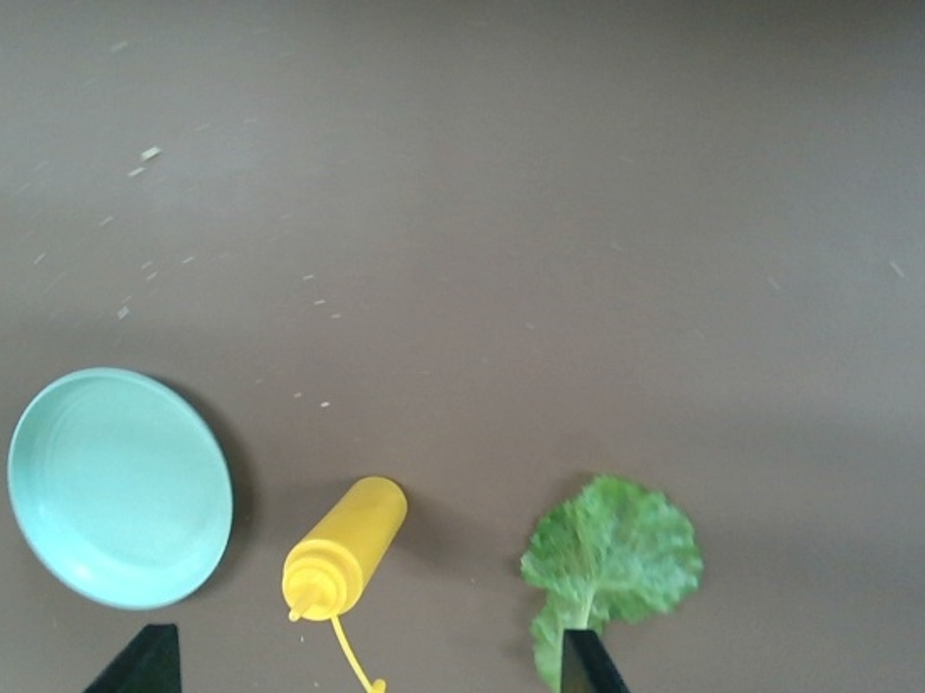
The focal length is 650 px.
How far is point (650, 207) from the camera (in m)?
0.425
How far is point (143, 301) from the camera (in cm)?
50.7
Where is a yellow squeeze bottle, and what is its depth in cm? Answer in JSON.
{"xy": [332, 564], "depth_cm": 35.6}
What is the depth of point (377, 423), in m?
0.490
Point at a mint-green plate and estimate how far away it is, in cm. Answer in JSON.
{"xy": [118, 471], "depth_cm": 53.6}
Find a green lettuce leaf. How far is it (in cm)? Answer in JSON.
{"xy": [614, 554], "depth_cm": 45.6}
